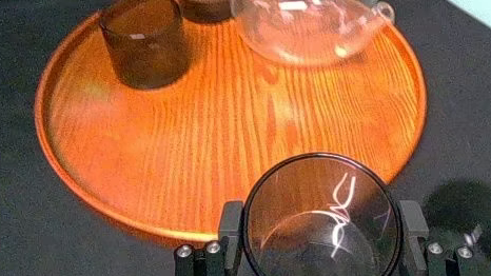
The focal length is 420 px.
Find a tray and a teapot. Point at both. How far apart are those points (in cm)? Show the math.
Tray: at (155, 158), depth ~ 31.1 cm
Teapot: at (308, 10), depth ~ 35.5 cm
Gap in the image plane ~ 16.6 cm
Depth gap = 35.5 - 31.1 = 4.4 cm
Total distance = sqrt(gap in the image plane**2 + depth gap**2) = sqrt(16.6**2 + 4.4**2) = 17.2 cm
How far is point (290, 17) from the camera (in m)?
0.36
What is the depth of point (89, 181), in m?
0.29
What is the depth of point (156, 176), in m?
0.30
